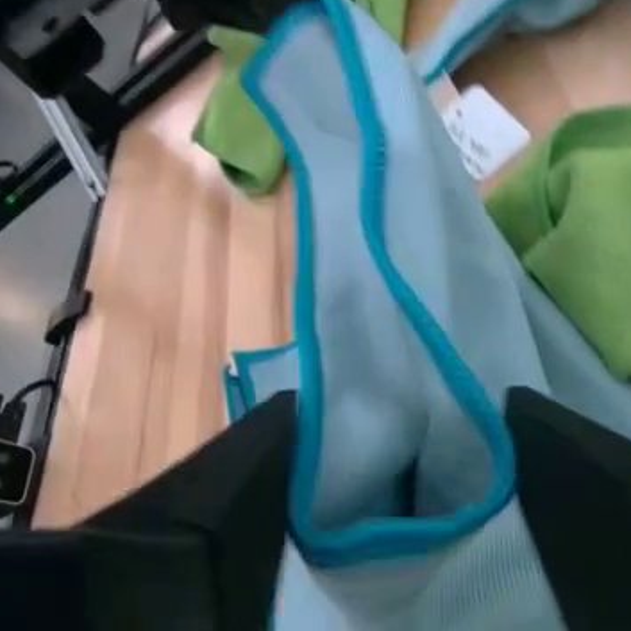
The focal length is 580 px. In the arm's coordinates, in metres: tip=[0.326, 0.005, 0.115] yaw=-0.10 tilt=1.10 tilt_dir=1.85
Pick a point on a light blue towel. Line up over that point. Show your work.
Light blue towel: pixel (390, 363)
Going straight down, the gripper lands at: (435, 437)
Error right in the picture ≈ -0.006 m
Error up in the picture ≈ 0.016 m
Picture right, in the arm's axes = (cos(yaw), sin(yaw)) = (cos(-0.10), sin(-0.10)) = (0.995, -0.100)
Picture up, in the arm's axes = (-sin(yaw), cos(yaw)) = (0.100, 0.995)
Move = error right × picture right + error up × picture up = -0.006 × (0.995, -0.100) + 0.016 × (0.100, 0.995) = (-0.004, 0.017) m
New position = tip + move = (0.326, 0.005) + (-0.004, 0.017) = (0.322, 0.022) m
Length of the move = √((-0.004)² + 0.017²) = 0.017 m
Lined up before the move (within 0.02 m)? 0.017 < 0.02, so yes
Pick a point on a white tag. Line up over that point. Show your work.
White tag: pixel (490, 136)
Going straight down, the gripper lands at: (435, 437)
Error right in the picture ≈ -0.002 m
Error up in the picture ≈ 0.204 m
Picture right, in the arm's axes = (cos(yaw), sin(yaw)) = (cos(-0.10), sin(-0.10)) = (0.995, -0.100)
Picture up, in the arm's axes = (-sin(yaw), cos(yaw)) = (0.100, 0.995)
Move = error right × picture right + error up × picture up = -0.002 × (0.995, -0.100) + 0.204 × (0.100, 0.995) = (0.018, 0.203) m
New position = tip + move = (0.326, 0.005) + (0.018, 0.203) = (0.344, 0.208) m
Length of the move = √(0.018² + 0.203²) = 0.204 m
Lined up before the move (within 0.02 m)? 0.204 ≥ 0.02, so no
